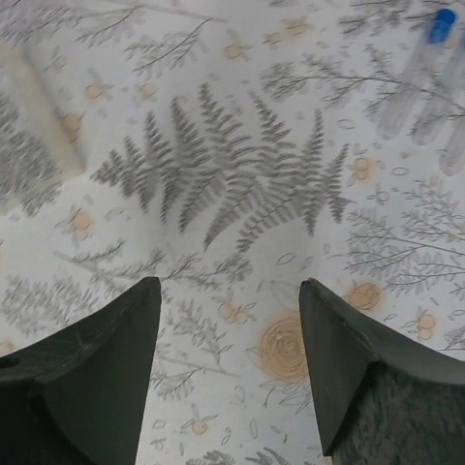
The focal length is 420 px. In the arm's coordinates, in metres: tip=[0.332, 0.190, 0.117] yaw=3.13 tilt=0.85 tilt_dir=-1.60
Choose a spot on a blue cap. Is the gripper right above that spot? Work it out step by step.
Blue cap: pixel (440, 38)
Where the gripper would land: (227, 262)
Error right in the picture ≈ 0.132 m
Error up in the picture ≈ 0.140 m
Picture right, in the arm's axes = (cos(yaw), sin(yaw)) = (cos(3.13), sin(3.13)) = (-1.000, 0.012)
Picture up, in the arm's axes = (-sin(yaw), cos(yaw)) = (-0.012, -1.000)
Move = error right × picture right + error up × picture up = 0.132 × (-1.000, 0.012) + 0.140 × (-0.012, -1.000) = (-0.134, -0.138) m
New position = tip + move = (0.332, 0.190) + (-0.134, -0.138) = (0.198, 0.052) m
Length of the move = √((-0.134)² + (-0.138)²) = 0.192 m
Lined up (within 0.02 m)? 0.192 ≥ 0.02, so no
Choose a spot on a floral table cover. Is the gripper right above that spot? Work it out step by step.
Floral table cover: pixel (246, 193)
Where the gripper would land: (227, 262)
Error right in the picture ≈ 0.012 m
Error up in the picture ≈ 0.043 m
Picture right, in the arm's axes = (cos(yaw), sin(yaw)) = (cos(3.13), sin(3.13)) = (-1.000, 0.012)
Picture up, in the arm's axes = (-sin(yaw), cos(yaw)) = (-0.012, -1.000)
Move = error right × picture right + error up × picture up = 0.012 × (-1.000, 0.012) + 0.043 × (-0.012, -1.000) = (-0.013, -0.043) m
New position = tip + move = (0.332, 0.190) + (-0.013, -0.043) = (0.319, 0.147) m
Length of the move = √((-0.013)² + (-0.043)²) = 0.045 m
Lined up (within 0.02 m)? 0.045 ≥ 0.02, so no
